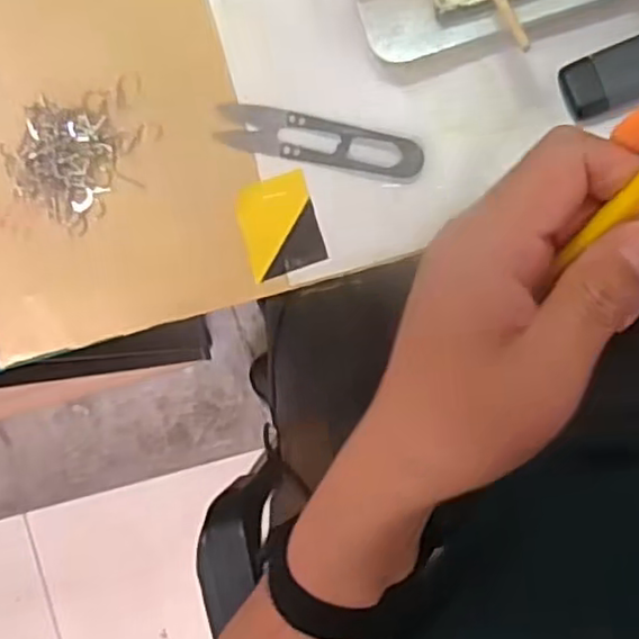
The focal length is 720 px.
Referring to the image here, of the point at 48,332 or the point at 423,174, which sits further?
the point at 48,332

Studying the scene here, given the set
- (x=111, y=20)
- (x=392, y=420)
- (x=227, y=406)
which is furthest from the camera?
(x=227, y=406)

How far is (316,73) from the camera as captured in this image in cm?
36.0

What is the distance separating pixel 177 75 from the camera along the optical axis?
0.38 m

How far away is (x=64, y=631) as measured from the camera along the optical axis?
1257 mm

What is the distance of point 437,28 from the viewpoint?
32.9 centimetres

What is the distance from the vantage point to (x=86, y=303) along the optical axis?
0.39 m

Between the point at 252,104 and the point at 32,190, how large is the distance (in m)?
0.12

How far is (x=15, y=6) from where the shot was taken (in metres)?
0.40

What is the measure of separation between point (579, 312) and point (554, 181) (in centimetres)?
4.2

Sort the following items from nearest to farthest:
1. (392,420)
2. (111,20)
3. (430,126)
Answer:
(392,420)
(430,126)
(111,20)

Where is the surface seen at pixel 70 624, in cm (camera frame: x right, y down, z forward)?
(-40.3, 51.0, 125.8)

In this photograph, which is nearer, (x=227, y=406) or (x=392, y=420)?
(x=392, y=420)

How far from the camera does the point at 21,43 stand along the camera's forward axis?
0.39 m

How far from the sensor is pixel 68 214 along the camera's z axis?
385 millimetres

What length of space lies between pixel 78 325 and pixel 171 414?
0.81 metres

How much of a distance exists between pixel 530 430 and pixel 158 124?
24.8 centimetres

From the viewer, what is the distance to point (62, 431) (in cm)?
126.3

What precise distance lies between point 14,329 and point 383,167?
7.93 inches

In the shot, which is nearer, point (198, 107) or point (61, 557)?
point (198, 107)

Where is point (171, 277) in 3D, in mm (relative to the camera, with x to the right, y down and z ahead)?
(-70, -20, 377)

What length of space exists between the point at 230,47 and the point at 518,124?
14.4 cm

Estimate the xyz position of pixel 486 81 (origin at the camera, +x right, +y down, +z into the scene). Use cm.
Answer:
(8.2, -11.5, 34.5)
